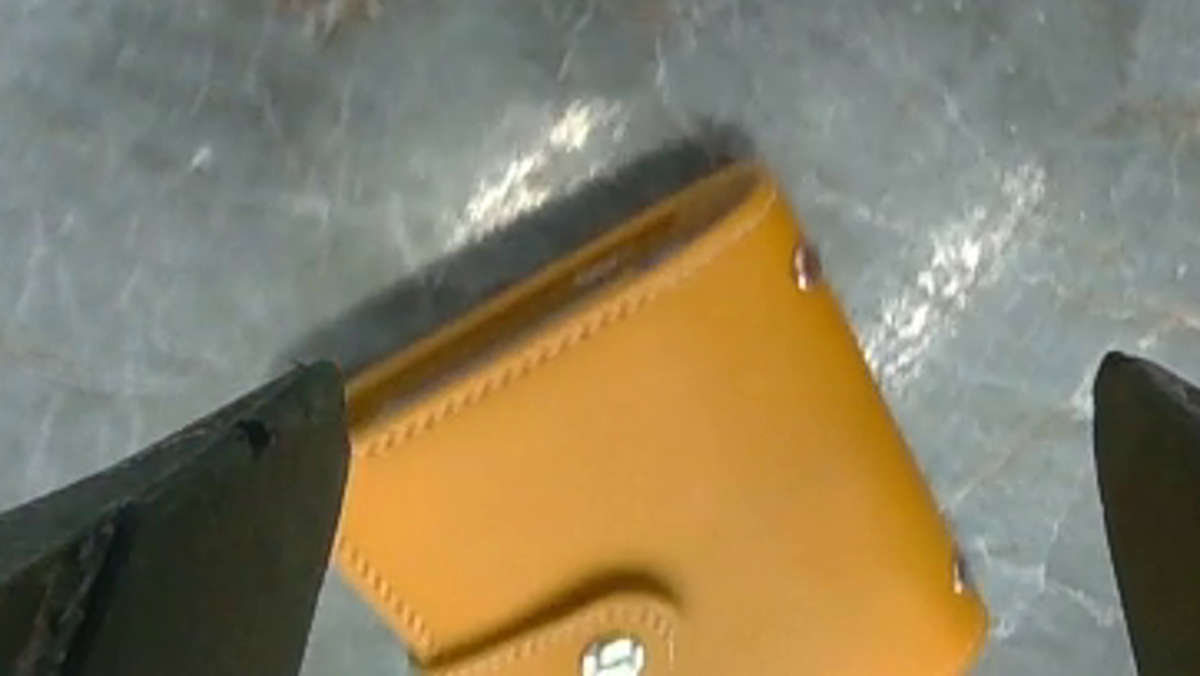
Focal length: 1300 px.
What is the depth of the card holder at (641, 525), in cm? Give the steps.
Physical size ≈ 8.0 cm
Edges: (421, 669), (882, 407)
Size in the image = √((882 - 421)² + (669 - 407)²) = 530 px
Depth = focal length · physical size / size in the image = 1300 · 8.0 / 530 = 19.6 cm
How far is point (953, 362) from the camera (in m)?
0.220
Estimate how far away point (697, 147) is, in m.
0.188
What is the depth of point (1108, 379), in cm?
14.4
